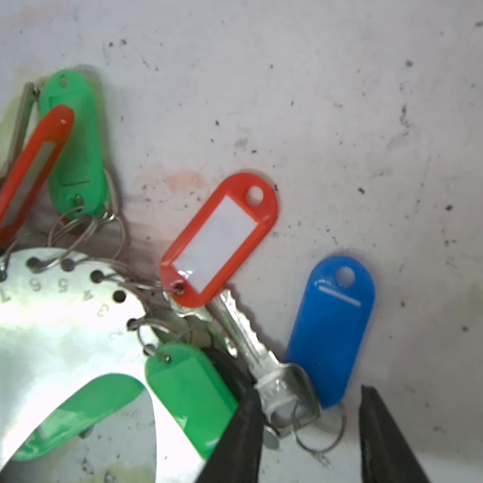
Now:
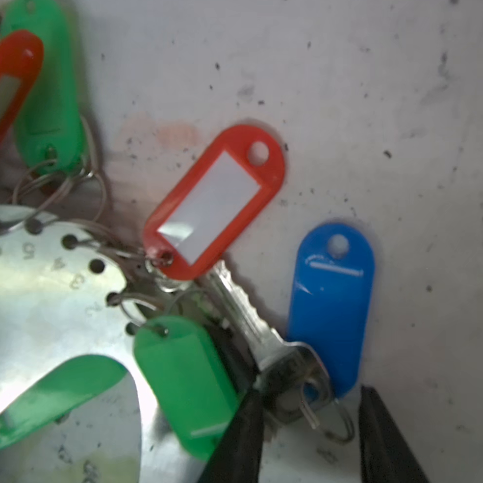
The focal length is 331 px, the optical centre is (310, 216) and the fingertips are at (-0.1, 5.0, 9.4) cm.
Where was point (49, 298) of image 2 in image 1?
[79, 325]
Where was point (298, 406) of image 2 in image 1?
[290, 421]
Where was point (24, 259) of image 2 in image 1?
[59, 292]
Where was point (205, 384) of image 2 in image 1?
[210, 400]
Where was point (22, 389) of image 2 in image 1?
[55, 405]
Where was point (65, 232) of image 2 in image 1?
[93, 269]
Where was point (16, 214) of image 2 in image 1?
[52, 254]
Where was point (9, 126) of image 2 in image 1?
[44, 180]
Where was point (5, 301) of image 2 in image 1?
[42, 329]
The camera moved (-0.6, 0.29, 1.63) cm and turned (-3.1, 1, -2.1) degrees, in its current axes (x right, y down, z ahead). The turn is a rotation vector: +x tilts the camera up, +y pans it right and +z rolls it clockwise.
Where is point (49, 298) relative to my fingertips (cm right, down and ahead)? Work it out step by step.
In image 1: (79, 325)
Lens distortion: small
Corrected for the turn = (79, 325) rotated by (3.1, -1, 2.1) degrees = (70, 298)
Disparity in x = 70 - 49 = 21 px
Pixels from centre = 70 - 310 = -240 px
Depth = (focal length · move right - pixels from centre · move ahead) / disparity = (331 · (-0.6) - (-240) · 1.63) / 21 = (-198.6 - (-391.2)) / 21 = 192.6 / 21 = 9.2 cm
Right of the camera ≈ -7.2 cm
Down from the camera ≈ 2.1 cm
Offset = (right, down, depth) - fingertips = (-7.2, 2.1, 9.2) - (-0.1, 5.0, 9.4) = (-7.1, -2.9, -0.2) cm
Would the fingertips close on that exact spot? no
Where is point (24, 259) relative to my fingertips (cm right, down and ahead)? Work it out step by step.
In image 1: (59, 292)
Lens distortion: small
Corrected for the turn = (59, 292) rotated by (3.1, -1, 2.1) degrees = (50, 265)
Disparity in x = 50 - 24 = 26 px
Pixels from centre = 50 - 310 = -260 px
Depth = (focal length · move right - pixels from centre · move ahead) / disparity = (331 · (-0.6) - (-260) · 1.63) / 26 = (-198.6 - (-423.8)) / 26 = 225.2 / 26 = 8.7 cm
Right of the camera = (x - centre x) · depth / focal length = (24 - 310) · 8.7 / 331 = -7.5 cm
Down from the camera = (y - centre y) · depth / focal length = (259 - 216) · 8.7 / 331 = 1.1 cm
Offset = (right, down, depth) - fingertips = (-7.5, 1.1, 8.7) - (-0.1, 5.0, 9.4) = (-7.4, -3.9, -0.7) cm
Would the fingertips close on that exact spot? no
